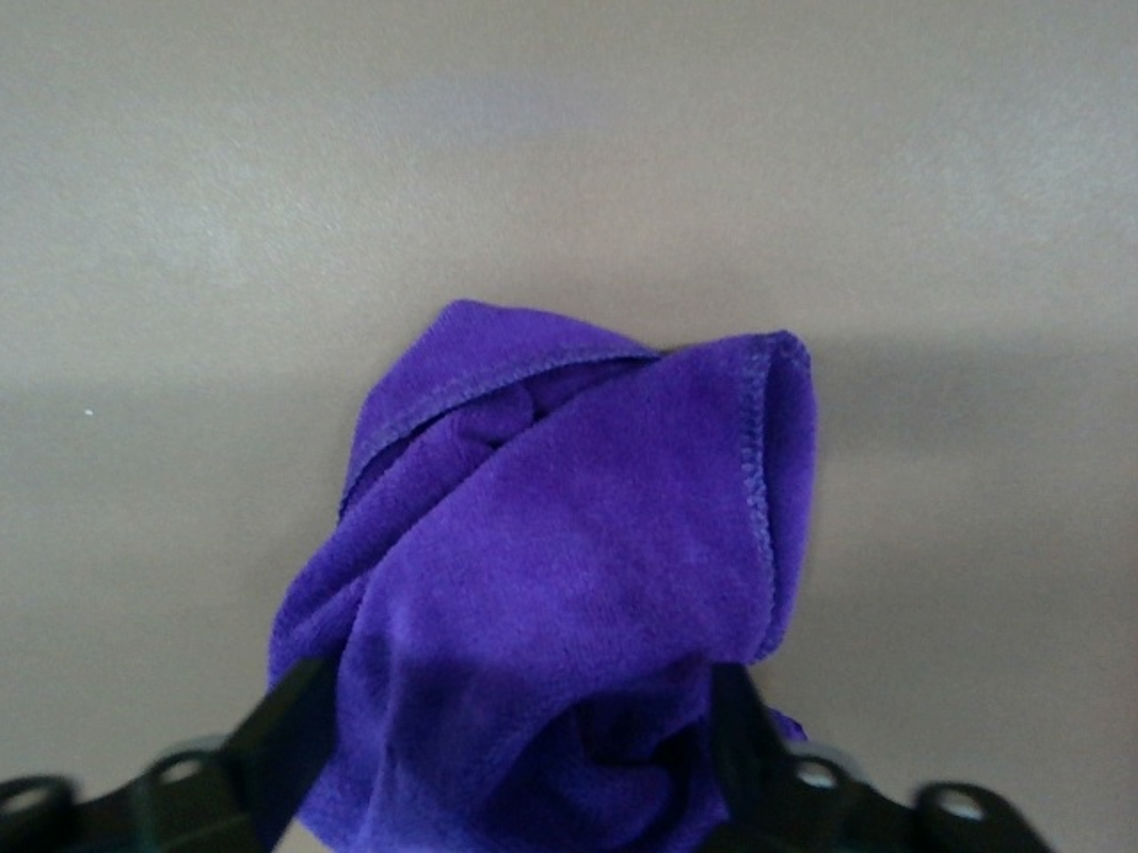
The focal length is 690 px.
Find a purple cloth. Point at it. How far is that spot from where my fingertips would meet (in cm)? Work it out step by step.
Where the fingertips would meet: at (528, 679), depth ≈ 16.4 cm
Purple cloth: at (571, 532), depth ≈ 15.6 cm
Ahead = object depth - fingertip depth = 15.6 - 16.4 = -0.8 cm
Right of the fingertips ≈ 1.0 cm
Down from the fingertips ≈ -3.6 cm
Straight-line distance = √(ahead² + right² + down²) = √((-0.8)² + 1.0² + (-3.6)²) = 3.8 cm
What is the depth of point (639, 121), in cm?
17.1
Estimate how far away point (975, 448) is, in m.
0.184
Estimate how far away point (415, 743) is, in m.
0.139
